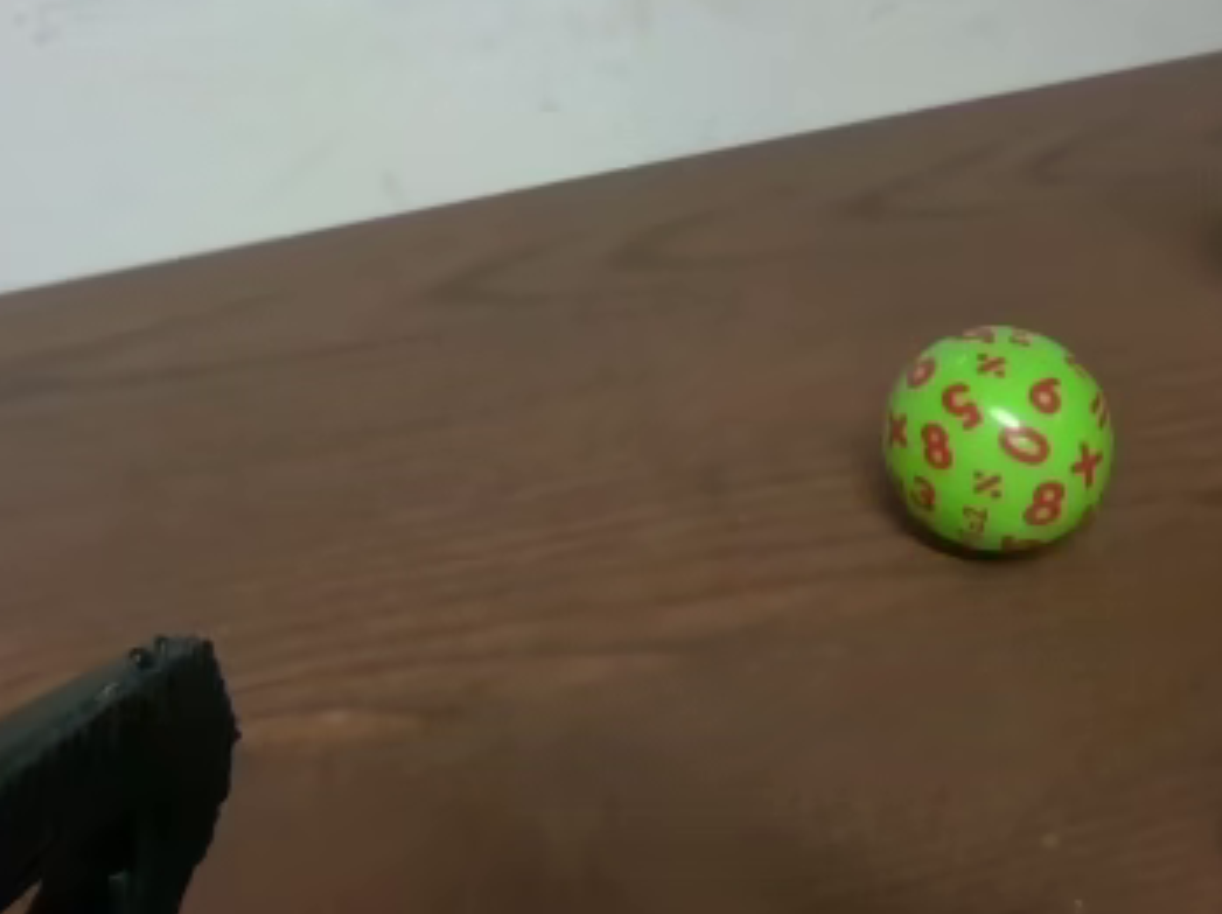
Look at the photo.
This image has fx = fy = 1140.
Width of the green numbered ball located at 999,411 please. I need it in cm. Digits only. 6.3
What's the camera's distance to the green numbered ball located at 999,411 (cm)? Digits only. 30.9
